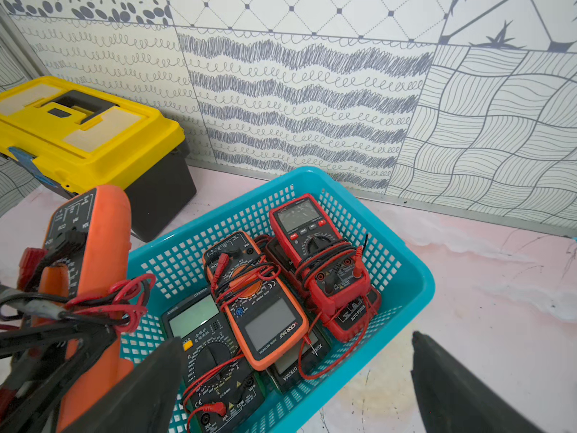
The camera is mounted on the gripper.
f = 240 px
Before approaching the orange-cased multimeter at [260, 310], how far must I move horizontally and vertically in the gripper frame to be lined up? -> Move the gripper 4.2 centimetres left and 15.0 centimetres down.
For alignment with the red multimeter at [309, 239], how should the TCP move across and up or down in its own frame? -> Aligning the claw with the red multimeter at [309, 239] in the end effector's frame takes 2.1 centimetres right and 9.7 centimetres down.
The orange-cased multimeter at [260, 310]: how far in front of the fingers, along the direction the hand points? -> That'd be 15.6 centimetres.
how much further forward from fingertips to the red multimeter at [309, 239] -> 22.6 centimetres ahead.
